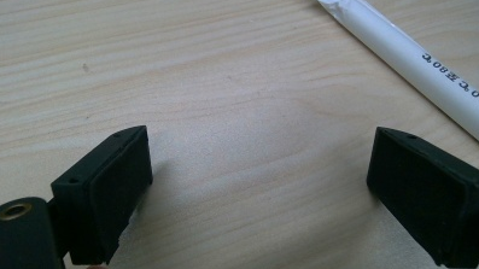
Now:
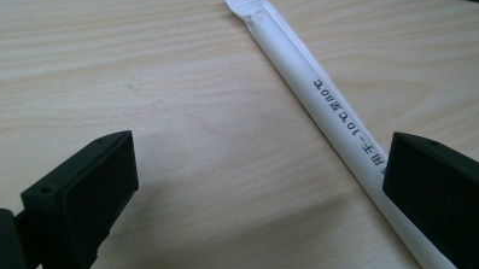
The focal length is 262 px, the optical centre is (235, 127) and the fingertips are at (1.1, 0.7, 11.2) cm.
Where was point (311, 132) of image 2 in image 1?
[423, 107]
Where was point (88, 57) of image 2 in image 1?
[183, 54]
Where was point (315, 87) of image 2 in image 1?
[424, 60]
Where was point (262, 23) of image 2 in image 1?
[351, 7]
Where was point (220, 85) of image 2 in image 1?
[318, 69]
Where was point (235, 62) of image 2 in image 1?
[328, 47]
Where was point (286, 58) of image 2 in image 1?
[383, 37]
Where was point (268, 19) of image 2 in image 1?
[356, 3]
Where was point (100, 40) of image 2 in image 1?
[191, 38]
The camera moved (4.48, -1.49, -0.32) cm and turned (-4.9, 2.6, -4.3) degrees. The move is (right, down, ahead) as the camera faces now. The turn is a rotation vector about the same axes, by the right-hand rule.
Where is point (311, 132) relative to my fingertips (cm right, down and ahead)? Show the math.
Same point in image 1: (423, 107)
Lens distortion: small
With the camera's turn undone = (423, 107) rotated by (4.9, -2.6, 4.3) degrees = (409, 99)
Disparity in x = 409 - 311 = 98 px
Pixels from centre = 409 - 235 = 174 px
Depth = (focal length * move right - pixels from centre * move ahead) / disparity = (262 * 4.48 - 174 * (-0.32)) / 98 = (1173.76 - (-55.68)) / 98 = 1229.44 / 98 = 12.5 cm
Right of the camera = (x - centre x) * depth / focal length = (311 - 235) * 12.5 / 262 = 3.6 cm
Down from the camera = (y - centre y) * depth / focal length = (132 - 127) * 12.5 / 262 = 0.2 cm
Offset = (right, down, depth) - fingertips = (3.6, 0.2, 12.5) - (1.1, 0.7, 11.2) = (2.5, -0.5, 1.3) cm
Between the fingers? maybe
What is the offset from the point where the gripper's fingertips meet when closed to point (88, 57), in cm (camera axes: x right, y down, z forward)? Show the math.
Same point in image 1: (183, 54)
Lens distortion: small
With the camera's turn undone = (183, 54) rotated by (4.9, -2.6, 4.3) degrees = (176, 24)
Disparity in x = 176 - 88 = 88 px
Pixels from centre = 176 - 235 = -59 px
Depth = (focal length * move right - pixels from centre * move ahead) / disparity = (262 * 4.48 - (-59) * (-0.32)) / 88 = (1173.76 - 18.88) / 88 = 1154.88 / 88 = 13.1 cm
Right of the camera = (x - centre x) * depth / focal length = (88 - 235) * 13.1 / 262 = -7.4 cm
Down from the camera = (y - centre y) * depth / focal length = (57 - 127) * 13.1 / 262 = -3.5 cm
Offset = (right, down, depth) - fingertips = (-7.4, -3.5, 13.1) - (1.1, 0.7, 11.2) = (-8.5, -4.2, 1.9) cm
Between the fingers? no
